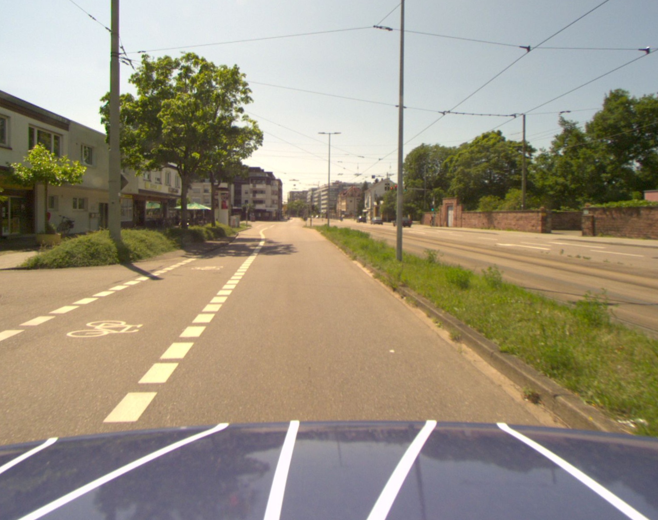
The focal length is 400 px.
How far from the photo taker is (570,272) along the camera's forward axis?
1263 centimetres

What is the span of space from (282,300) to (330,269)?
4343 mm

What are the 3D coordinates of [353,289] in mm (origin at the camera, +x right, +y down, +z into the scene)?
(462, 603, 8915)

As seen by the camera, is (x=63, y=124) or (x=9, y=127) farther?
(x=63, y=124)

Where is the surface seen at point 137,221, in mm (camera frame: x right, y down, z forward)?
(-18133, -3603, 36195)

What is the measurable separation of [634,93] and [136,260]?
58386 mm

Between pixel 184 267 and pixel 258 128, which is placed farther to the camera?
pixel 258 128

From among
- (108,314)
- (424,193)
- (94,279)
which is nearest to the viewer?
(108,314)

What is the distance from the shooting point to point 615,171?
47.4m

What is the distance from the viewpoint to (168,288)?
30.7 ft

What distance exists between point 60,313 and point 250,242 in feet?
62.1

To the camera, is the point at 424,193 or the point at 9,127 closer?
the point at 9,127

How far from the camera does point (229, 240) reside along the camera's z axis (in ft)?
83.9

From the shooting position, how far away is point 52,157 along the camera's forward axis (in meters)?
17.1

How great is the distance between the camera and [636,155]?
48917mm

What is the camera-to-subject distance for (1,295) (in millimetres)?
8192

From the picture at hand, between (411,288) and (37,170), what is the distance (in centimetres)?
1673

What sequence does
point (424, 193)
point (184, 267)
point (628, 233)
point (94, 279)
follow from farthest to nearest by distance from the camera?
point (424, 193)
point (628, 233)
point (184, 267)
point (94, 279)

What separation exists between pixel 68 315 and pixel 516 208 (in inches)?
1523

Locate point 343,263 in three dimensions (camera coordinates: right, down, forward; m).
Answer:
(0.39, 0.08, 13.53)

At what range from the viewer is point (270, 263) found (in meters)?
14.4

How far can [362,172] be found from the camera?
125 ft

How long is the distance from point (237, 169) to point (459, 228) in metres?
26.7
